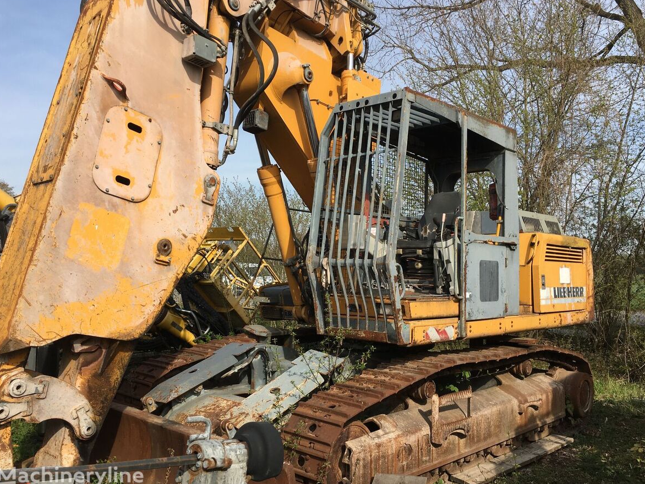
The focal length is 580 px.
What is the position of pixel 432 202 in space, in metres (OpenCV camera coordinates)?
(1.13, -0.41, 5.95)

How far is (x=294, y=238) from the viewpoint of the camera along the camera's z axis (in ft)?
17.0

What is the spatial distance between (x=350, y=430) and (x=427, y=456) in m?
0.96

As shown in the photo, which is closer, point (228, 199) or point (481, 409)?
point (481, 409)

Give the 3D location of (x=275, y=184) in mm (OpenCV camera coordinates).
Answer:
(-414, -514, 5163)

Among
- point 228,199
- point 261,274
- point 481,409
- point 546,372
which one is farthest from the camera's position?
point 228,199

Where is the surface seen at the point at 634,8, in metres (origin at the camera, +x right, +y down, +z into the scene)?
(5.87, -4.39, 11.00)

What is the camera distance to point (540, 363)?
7061 millimetres

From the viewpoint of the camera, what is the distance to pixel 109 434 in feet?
12.8

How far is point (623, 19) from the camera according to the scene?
10.9 metres

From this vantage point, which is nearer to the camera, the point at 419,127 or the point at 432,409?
the point at 432,409

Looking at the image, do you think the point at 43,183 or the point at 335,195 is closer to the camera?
the point at 43,183

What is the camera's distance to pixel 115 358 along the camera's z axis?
3.20 m

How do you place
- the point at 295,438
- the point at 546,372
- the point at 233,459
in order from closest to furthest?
the point at 233,459 < the point at 295,438 < the point at 546,372

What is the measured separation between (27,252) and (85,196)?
40 cm

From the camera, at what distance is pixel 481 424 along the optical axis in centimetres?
501

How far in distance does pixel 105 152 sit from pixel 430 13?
11116 millimetres

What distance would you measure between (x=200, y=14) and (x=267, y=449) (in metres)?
2.73

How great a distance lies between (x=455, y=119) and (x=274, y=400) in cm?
272

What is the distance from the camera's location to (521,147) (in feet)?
36.1

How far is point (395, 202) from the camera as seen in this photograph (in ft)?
13.9

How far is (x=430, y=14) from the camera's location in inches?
498

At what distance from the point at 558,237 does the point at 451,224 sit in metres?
1.47
